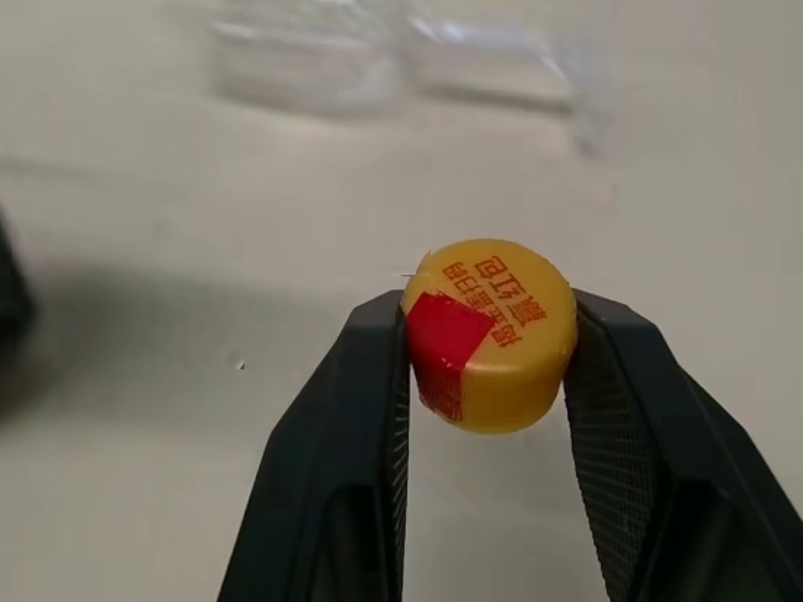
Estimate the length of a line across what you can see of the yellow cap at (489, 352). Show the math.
True size ≈ 3.0 cm
Edges: (489, 240), (489, 431)
Size in pixels = 431 - 240 = 191 px
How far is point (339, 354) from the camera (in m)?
0.073
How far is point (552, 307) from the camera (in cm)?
8.5
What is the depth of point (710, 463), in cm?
6.0
